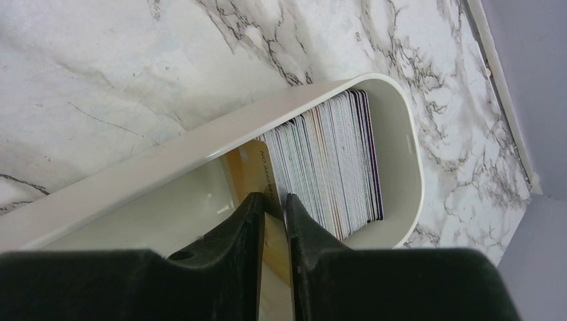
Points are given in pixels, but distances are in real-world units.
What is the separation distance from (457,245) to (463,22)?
264 millimetres

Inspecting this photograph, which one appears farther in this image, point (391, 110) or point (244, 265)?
point (391, 110)

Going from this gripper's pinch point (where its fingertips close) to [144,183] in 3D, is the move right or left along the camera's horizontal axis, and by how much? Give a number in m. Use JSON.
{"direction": "left", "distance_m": 0.049}

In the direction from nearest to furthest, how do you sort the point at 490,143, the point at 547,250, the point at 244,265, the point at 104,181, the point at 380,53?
the point at 244,265, the point at 104,181, the point at 380,53, the point at 490,143, the point at 547,250

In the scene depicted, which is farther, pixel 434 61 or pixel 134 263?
pixel 434 61

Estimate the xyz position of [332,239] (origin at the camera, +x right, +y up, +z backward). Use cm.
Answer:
(1.4, -2.3, -8.7)

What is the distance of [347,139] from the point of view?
162mm

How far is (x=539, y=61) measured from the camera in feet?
1.070

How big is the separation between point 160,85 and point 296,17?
105 mm

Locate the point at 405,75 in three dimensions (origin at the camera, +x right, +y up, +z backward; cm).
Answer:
(11.2, 8.1, -26.9)

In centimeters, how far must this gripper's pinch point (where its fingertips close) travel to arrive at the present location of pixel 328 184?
3.2

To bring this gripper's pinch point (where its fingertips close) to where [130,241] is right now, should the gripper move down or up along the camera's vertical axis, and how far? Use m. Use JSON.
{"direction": "down", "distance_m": 0.027}

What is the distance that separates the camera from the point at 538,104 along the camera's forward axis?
0.368m

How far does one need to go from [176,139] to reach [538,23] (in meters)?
0.375

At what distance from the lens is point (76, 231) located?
0.503ft

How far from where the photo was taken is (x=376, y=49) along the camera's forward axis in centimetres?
24.5

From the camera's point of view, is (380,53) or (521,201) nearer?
(380,53)

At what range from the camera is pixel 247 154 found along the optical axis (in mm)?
154

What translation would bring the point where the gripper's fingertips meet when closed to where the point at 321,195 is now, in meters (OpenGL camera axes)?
(0.025, 0.001, -0.009)

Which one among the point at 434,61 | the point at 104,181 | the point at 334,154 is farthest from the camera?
the point at 434,61

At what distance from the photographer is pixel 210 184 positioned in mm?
188

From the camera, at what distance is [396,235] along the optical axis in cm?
18.0

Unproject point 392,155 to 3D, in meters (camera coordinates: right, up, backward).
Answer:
(0.068, 0.004, -0.184)

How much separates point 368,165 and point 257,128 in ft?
0.263

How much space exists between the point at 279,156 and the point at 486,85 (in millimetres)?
333

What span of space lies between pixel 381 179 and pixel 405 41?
0.148 metres

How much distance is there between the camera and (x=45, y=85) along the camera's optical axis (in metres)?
0.139
